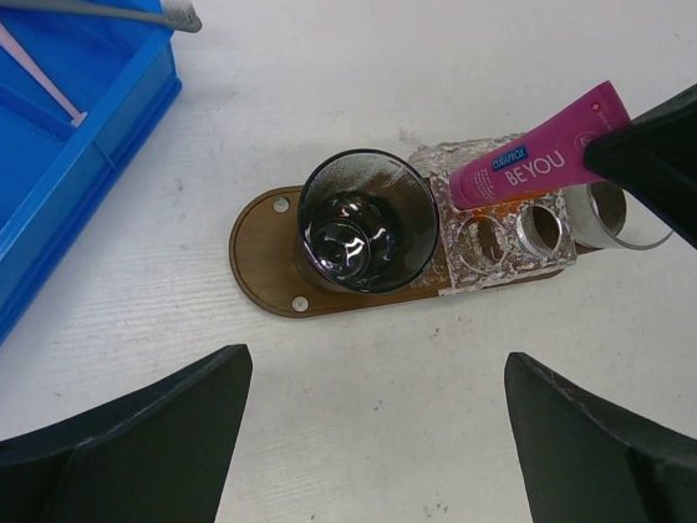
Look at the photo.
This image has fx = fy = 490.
1. Should you shift left or right to be lined up with the blue plastic bin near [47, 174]?
(a) left
(b) right
(a)
2. Figure out the distance from the fingertips to the grey brush.
(a) 17.2cm
(b) 25.1cm
(b)
